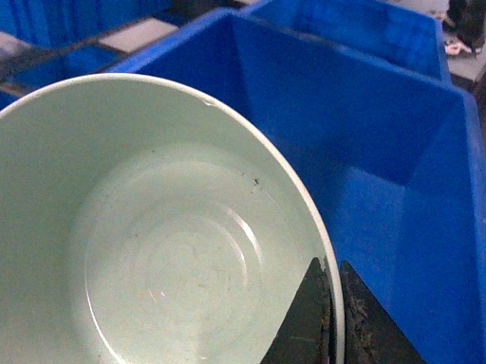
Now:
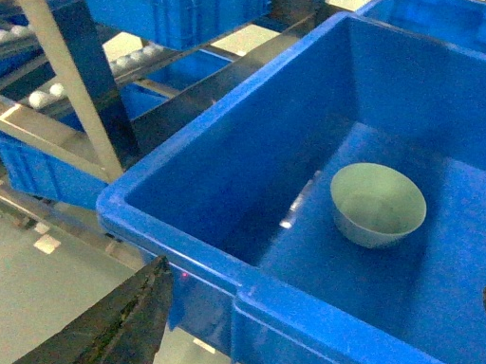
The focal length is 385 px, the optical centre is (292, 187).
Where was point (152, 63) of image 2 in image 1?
[17, 63]
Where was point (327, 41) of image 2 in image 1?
[202, 41]
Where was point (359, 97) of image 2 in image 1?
[252, 102]
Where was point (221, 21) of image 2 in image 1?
[105, 14]
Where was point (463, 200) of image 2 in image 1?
[361, 213]
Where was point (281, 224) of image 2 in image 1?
hidden
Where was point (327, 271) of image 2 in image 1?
hidden
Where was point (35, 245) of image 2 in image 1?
out of view
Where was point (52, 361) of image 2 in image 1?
on the gripper
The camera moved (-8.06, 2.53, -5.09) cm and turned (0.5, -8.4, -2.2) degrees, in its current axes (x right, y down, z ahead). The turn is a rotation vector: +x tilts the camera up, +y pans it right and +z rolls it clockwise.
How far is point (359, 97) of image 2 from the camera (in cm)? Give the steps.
Same point in image 1: (252, 102)
Lens distortion: small
Corrected for the turn = (252, 102) rotated by (-0.5, 8.4, 2.2) degrees = (312, 105)
Shift in x = 312 − 359 = -47 px
Pixels from centre = 312 − 292 = 20 px
Depth = (focal length × move right − pixels from centre × move ahead) / shift = (385 × (-8.06) − 20 × (-5.09)) / (-47) = (-3103.1 − (-101.8)) / (-47) = -3001.3 / (-47) = 63.9 cm
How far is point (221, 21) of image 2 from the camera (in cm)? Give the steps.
Same point in image 1: (105, 14)
Lens distortion: small
Corrected for the turn = (105, 14) rotated by (-0.5, 8.4, 2.2) degrees = (177, 22)
Shift in x = 177 − 221 = -44 px
Pixels from centre = 177 − 292 = -115 px
Depth = (focal length × move right − pixels from centre × move ahead) / shift = (385 × (-8.06) − (-115) × (-5.09)) / (-44) = (-3103.1 − 585.35) / (-44) = -3688.45 / (-44) = 83.8 cm
